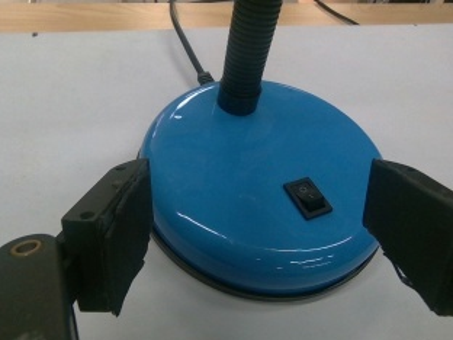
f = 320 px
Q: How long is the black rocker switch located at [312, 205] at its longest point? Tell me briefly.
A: Best guess, 2.0 cm.
